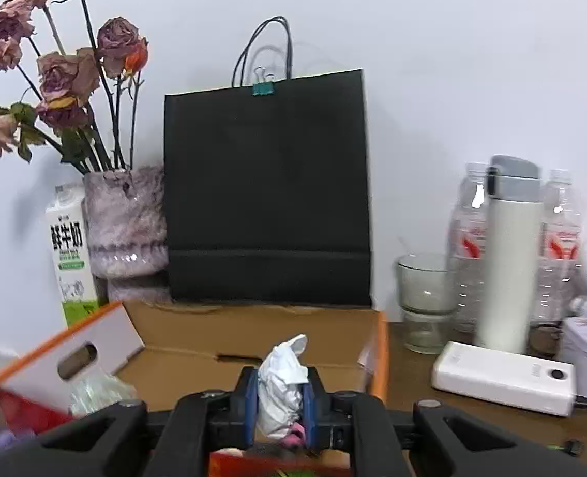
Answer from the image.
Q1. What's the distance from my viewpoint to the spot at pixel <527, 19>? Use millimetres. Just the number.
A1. 425

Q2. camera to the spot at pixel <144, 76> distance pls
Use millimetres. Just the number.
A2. 550

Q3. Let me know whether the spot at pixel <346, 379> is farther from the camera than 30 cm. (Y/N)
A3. Y

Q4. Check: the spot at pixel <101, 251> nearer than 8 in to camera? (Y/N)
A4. N

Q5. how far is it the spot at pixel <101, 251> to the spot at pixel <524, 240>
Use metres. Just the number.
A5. 0.518

